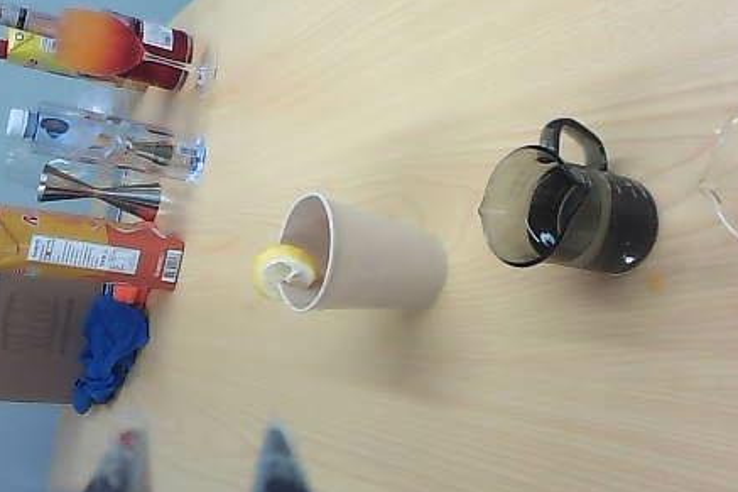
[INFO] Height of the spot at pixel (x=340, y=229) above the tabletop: 88 millimetres
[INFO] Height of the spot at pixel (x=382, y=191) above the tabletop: 0 millimetres
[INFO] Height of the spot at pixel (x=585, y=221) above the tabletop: 47 millimetres
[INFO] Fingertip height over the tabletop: 288 millimetres
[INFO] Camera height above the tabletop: 327 millimetres
